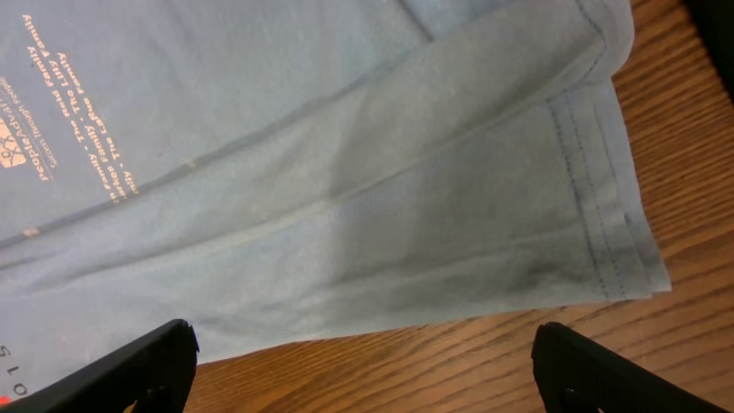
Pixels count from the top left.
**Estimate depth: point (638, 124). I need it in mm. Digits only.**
151

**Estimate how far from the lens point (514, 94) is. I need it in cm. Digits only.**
15.7

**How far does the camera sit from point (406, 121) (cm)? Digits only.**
17.0

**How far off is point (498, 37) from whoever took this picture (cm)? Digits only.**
15.1

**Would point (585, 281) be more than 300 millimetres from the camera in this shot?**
Nope

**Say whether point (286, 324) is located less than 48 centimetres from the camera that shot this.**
Yep

